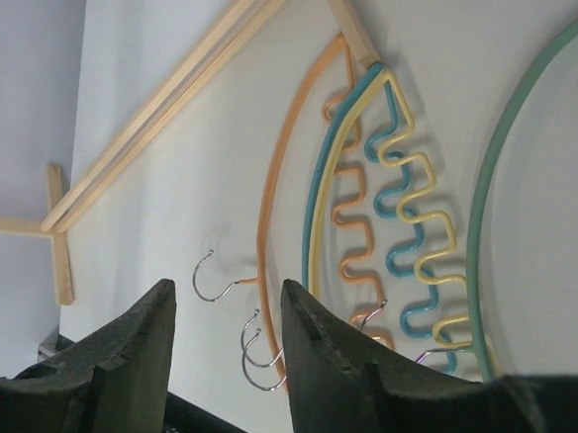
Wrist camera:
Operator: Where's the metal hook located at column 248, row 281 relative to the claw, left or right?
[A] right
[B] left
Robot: A
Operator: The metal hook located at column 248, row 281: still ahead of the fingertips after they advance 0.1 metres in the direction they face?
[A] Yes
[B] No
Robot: A
